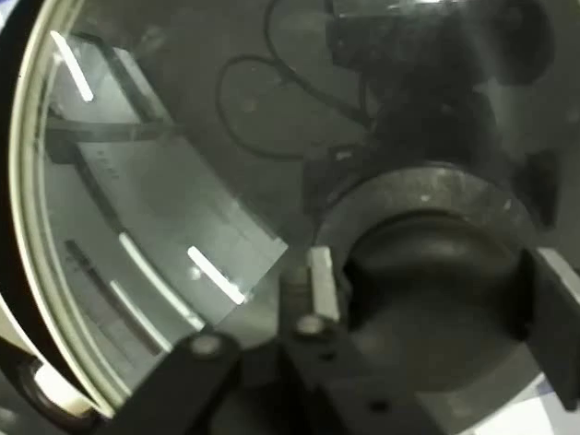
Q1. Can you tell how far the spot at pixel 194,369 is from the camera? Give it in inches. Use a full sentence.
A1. Measured from the camera, the spot at pixel 194,369 is 4.4 in away.

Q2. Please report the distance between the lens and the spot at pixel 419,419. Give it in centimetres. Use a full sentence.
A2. The spot at pixel 419,419 appears at a camera distance of 9.4 cm.

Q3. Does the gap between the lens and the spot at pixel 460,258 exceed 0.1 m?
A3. Yes.

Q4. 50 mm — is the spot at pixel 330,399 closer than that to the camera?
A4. No.

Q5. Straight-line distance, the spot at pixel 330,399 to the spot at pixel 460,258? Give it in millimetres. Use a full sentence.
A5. The direct distance between the spot at pixel 330,399 and the spot at pixel 460,258 works out to 66 mm.

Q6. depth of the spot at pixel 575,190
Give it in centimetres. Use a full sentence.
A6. From the viewpoint of this photo, the spot at pixel 575,190 is 21.1 cm away.

